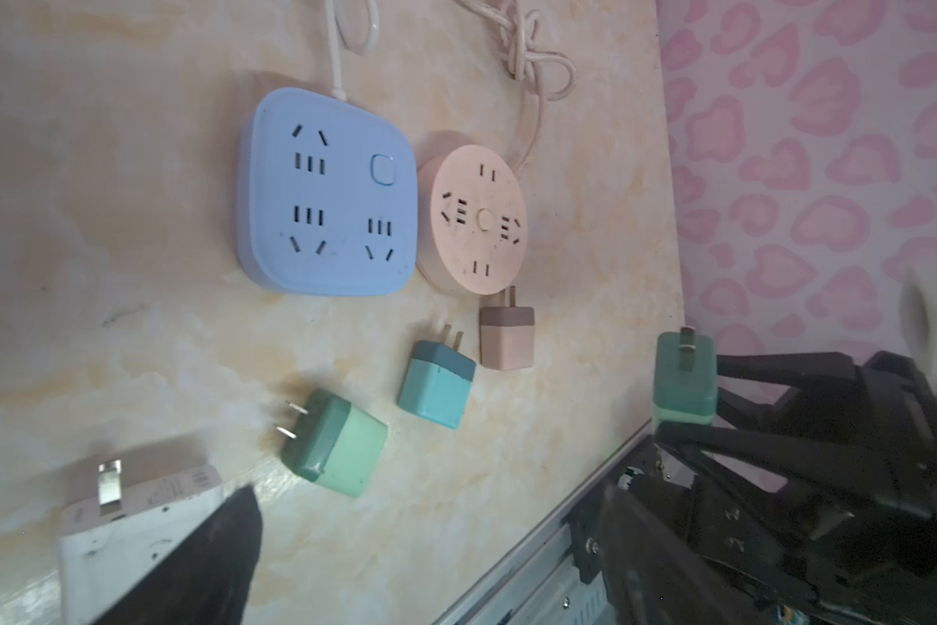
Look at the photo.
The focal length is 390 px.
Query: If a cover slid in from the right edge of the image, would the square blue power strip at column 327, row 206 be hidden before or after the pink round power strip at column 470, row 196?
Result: after
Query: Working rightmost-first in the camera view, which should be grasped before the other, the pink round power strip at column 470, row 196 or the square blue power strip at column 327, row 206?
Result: the pink round power strip
